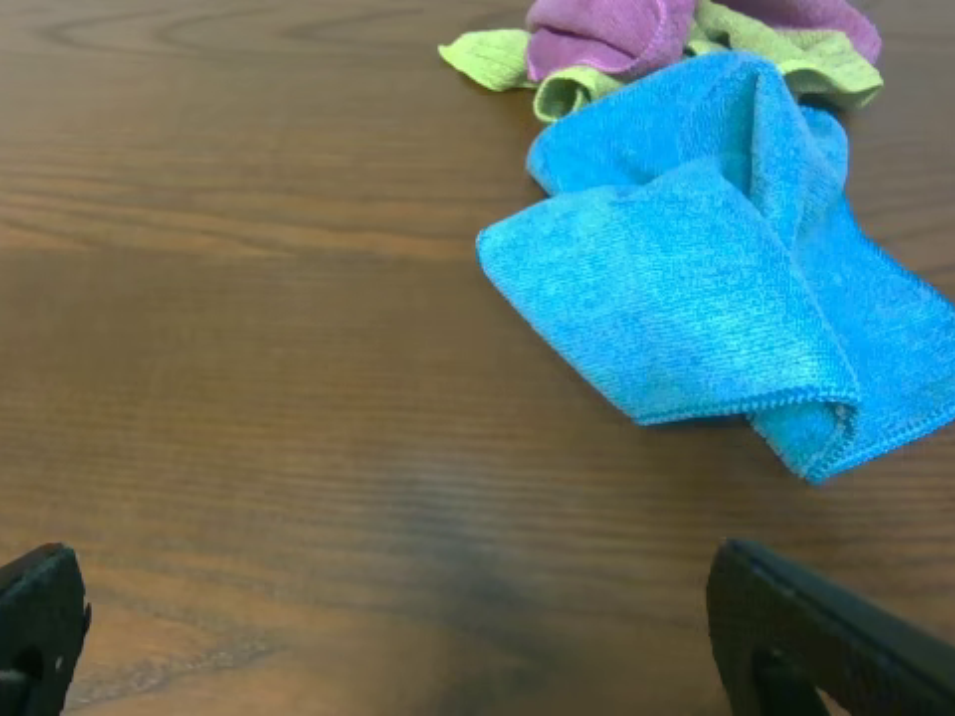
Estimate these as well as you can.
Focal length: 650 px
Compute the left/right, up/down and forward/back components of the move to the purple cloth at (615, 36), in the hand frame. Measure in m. 0.114 right; 0.083 up; 0.291 forward
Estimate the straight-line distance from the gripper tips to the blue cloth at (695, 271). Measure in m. 0.190
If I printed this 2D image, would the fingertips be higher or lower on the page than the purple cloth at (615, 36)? lower
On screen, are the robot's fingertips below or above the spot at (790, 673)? above
